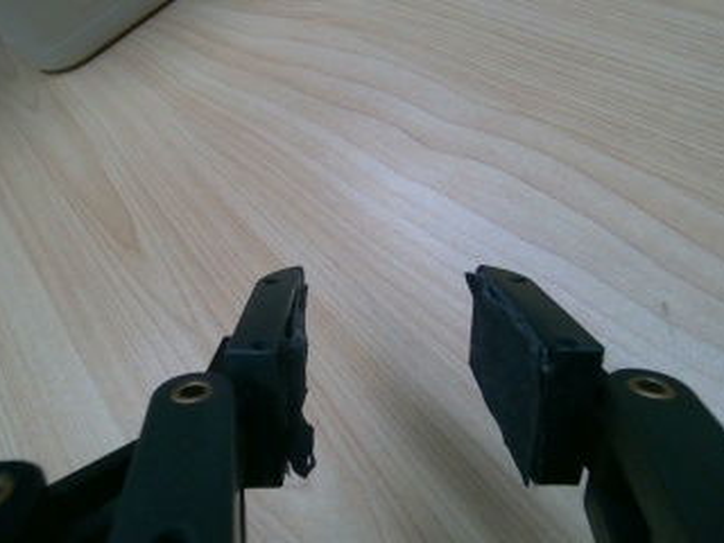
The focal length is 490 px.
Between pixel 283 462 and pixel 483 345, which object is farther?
pixel 483 345

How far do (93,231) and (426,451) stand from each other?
0.162 metres

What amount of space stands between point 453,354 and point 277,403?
8.0 cm

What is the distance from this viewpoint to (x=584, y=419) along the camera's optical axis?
2.84 inches

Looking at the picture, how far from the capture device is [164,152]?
218mm

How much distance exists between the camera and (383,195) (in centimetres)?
17.7

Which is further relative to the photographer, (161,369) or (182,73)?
(182,73)

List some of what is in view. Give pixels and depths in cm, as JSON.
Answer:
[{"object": "tray", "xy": [62, 30], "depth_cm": 25.7}]

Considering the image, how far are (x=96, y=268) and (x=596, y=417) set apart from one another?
0.186 m

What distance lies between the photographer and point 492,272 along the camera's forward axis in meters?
0.097

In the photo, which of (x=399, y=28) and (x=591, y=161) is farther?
(x=399, y=28)

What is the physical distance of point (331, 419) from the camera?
0.460ft

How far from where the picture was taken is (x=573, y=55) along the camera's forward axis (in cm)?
19.2

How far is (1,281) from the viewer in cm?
20.0

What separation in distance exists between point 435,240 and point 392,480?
7.5 cm

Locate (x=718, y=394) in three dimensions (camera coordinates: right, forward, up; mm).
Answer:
(88, 123, -31)

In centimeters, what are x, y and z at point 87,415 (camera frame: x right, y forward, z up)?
(-9.1, 15.9, -4.8)

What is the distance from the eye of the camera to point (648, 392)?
6.8cm
